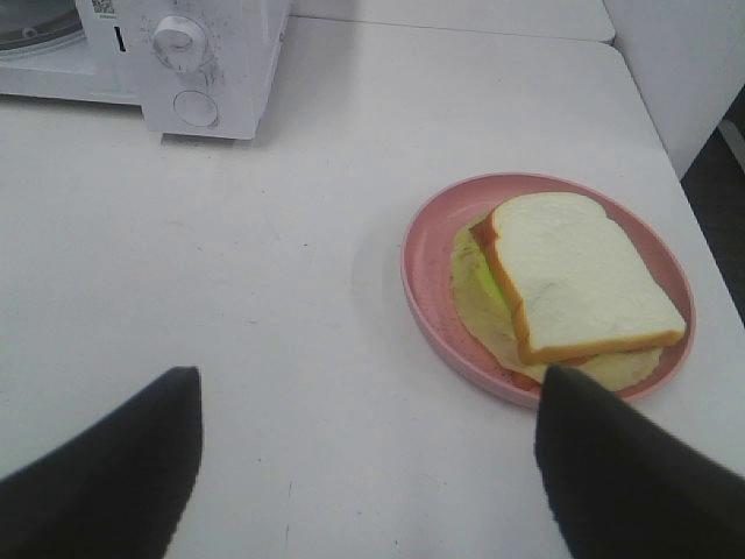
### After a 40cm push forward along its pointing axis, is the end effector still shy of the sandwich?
no

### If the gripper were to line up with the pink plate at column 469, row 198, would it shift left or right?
Hmm, right.

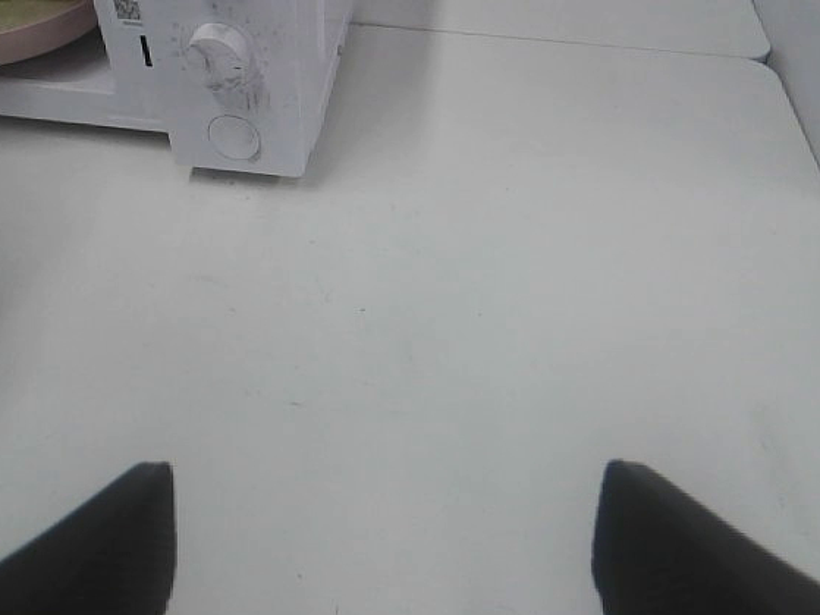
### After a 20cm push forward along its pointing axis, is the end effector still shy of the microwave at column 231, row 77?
yes

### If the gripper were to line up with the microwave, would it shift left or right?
Hmm, left.

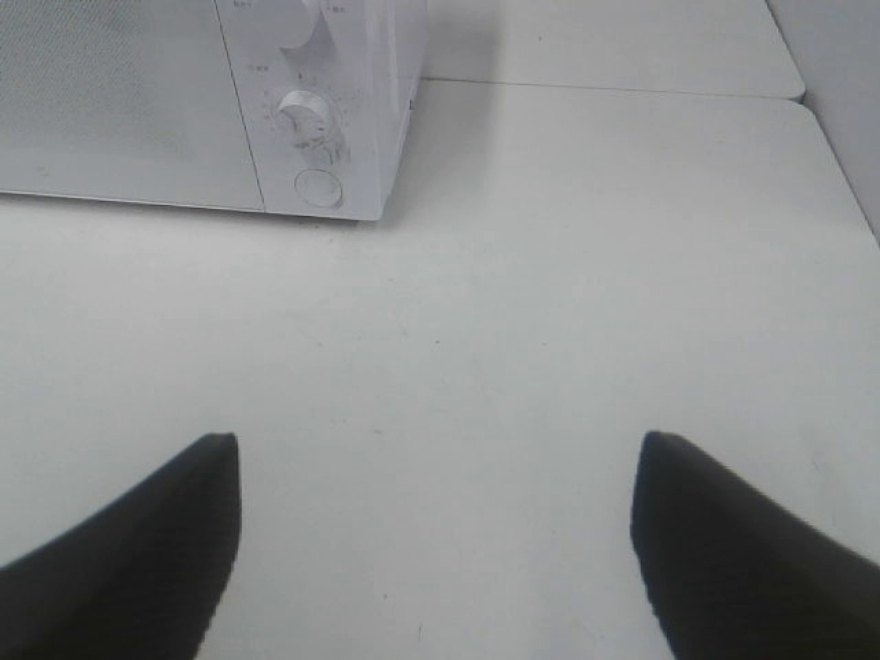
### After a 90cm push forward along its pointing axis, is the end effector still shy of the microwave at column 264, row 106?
no

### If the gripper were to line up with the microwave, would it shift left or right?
Hmm, left.

